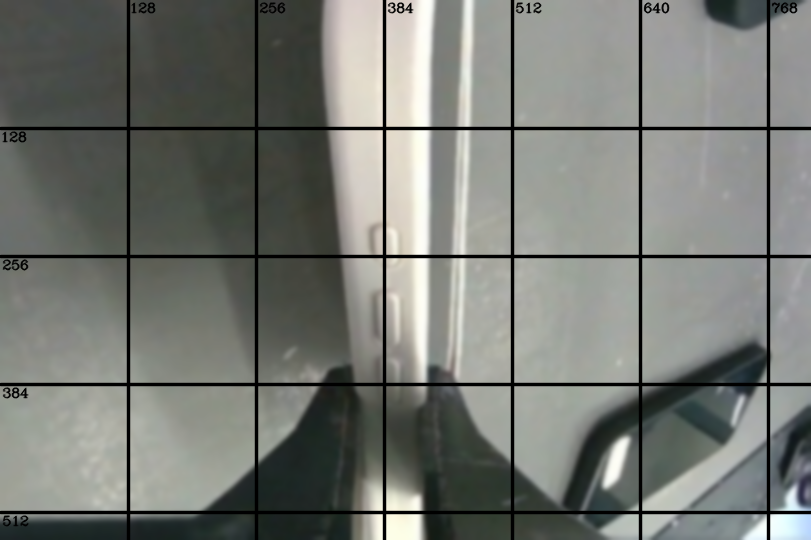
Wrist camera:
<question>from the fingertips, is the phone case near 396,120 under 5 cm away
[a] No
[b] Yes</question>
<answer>a</answer>
